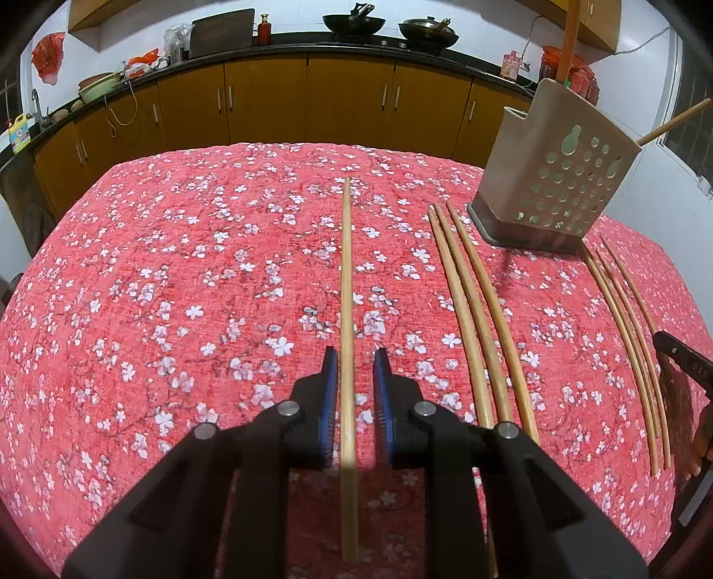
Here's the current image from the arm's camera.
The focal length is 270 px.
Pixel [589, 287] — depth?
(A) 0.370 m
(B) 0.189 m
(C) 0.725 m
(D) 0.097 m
B
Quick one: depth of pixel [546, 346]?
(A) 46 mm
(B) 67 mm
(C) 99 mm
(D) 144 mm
D
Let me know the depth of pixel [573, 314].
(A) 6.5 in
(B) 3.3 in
A
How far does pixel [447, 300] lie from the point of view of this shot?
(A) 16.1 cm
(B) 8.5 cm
A
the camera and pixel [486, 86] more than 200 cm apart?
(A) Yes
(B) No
B
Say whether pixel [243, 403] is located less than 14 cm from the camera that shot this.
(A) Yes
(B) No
A
